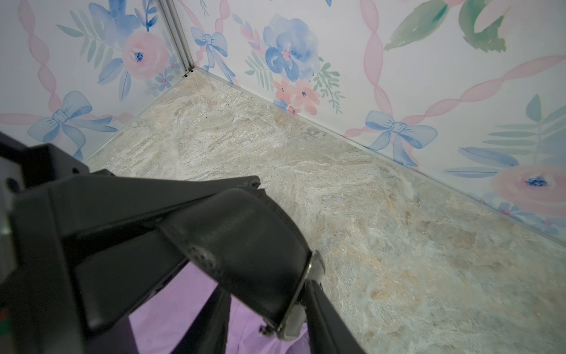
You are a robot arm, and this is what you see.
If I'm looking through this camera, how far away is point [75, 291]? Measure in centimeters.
5.6
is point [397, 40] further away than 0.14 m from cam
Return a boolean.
true
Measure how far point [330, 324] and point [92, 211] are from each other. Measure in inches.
3.3
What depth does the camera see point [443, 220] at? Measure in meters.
0.437
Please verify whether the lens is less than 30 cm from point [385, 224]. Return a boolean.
false
